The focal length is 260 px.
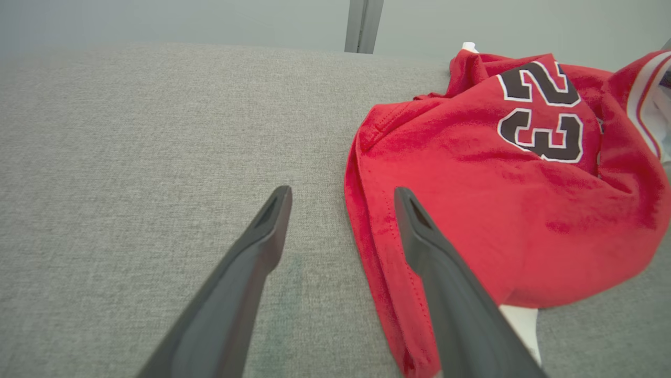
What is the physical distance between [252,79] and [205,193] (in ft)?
0.482

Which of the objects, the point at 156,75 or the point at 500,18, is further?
the point at 500,18

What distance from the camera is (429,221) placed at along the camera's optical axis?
0.085 m

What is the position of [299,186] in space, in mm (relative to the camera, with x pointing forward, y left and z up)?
(167, 24, -4)

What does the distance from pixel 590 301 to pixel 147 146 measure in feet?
0.969

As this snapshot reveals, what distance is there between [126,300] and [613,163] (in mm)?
337

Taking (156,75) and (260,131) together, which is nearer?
(260,131)

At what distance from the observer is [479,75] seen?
0.211 metres

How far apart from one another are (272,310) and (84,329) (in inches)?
3.20

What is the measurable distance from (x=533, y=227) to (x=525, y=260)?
0.107 feet

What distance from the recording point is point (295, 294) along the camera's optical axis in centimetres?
12.4

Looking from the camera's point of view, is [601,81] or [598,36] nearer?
[601,81]

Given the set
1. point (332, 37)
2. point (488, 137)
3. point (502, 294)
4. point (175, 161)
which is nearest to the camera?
point (502, 294)

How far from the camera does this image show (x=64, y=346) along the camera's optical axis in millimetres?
98

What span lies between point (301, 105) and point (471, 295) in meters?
0.201

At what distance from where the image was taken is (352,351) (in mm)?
113

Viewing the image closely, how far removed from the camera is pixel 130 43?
30.3 cm

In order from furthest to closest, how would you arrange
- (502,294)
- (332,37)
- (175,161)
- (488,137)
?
(332,37), (488,137), (175,161), (502,294)

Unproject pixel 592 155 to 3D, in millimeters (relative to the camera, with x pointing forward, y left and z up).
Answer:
(210, -219, 20)

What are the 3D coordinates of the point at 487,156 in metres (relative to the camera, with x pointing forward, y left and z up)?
(0.194, -0.115, 0.018)

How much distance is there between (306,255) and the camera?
137 mm

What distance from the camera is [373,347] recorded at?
11.5cm

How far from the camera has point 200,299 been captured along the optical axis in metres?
0.061
